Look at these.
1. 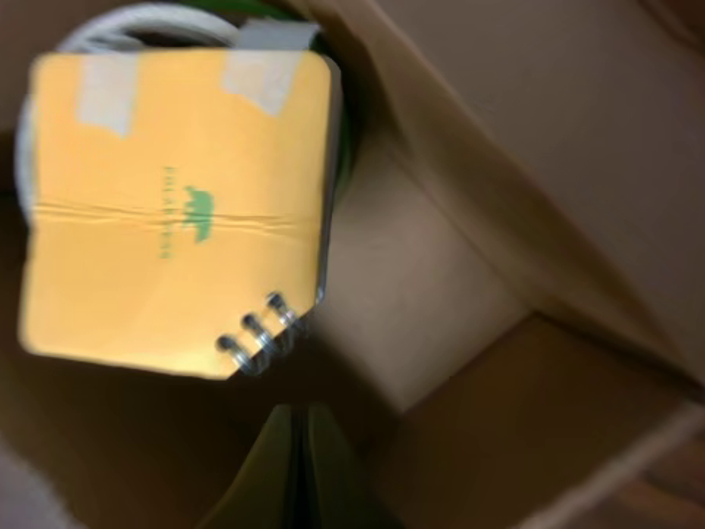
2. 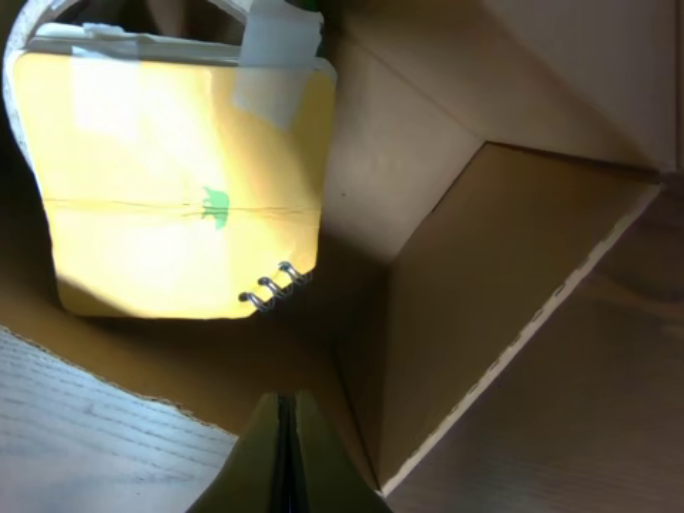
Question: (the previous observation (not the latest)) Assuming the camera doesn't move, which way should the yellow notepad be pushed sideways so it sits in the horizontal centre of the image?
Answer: right

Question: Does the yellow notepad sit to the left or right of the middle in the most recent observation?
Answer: left

